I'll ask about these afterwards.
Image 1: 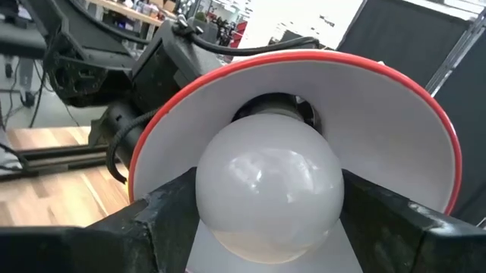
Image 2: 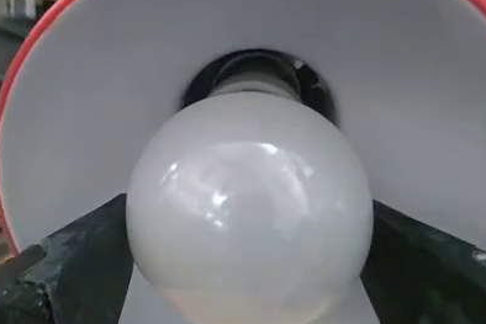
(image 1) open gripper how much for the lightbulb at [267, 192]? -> 5.5 cm wide.
